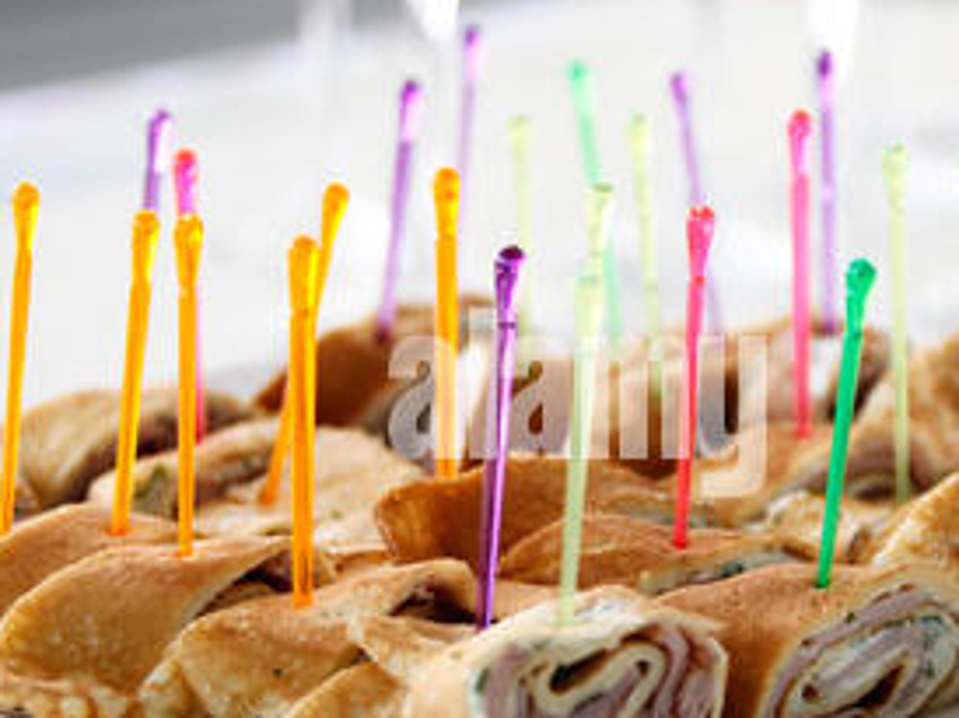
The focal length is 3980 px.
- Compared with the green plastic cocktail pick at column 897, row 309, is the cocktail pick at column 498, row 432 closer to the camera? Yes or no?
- Yes
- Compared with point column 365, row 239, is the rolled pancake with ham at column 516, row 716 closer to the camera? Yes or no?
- Yes
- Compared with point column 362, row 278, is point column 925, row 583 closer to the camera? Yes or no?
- Yes
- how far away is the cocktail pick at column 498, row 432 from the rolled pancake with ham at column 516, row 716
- 5.3 centimeters
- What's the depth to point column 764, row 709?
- 59.5 centimeters
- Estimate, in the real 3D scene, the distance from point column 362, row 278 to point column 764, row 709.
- 45.6 centimeters
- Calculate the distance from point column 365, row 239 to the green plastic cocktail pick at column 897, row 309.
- 38.3 centimeters
